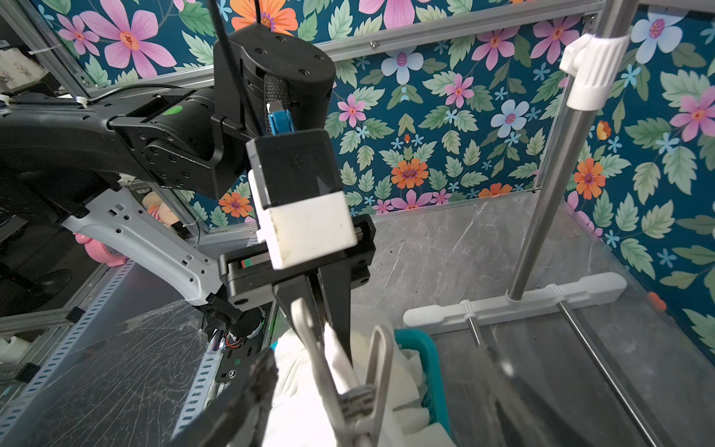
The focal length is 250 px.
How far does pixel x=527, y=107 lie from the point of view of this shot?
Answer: That's 23.5 in.
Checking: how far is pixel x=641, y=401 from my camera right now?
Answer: Its depth is about 14.1 in.
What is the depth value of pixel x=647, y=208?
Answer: I'd say 17.8 in.
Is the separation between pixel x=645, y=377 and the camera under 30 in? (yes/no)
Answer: Yes
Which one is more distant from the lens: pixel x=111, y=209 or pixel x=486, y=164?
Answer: It's pixel x=486, y=164.
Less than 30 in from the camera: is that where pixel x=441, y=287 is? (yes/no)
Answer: Yes
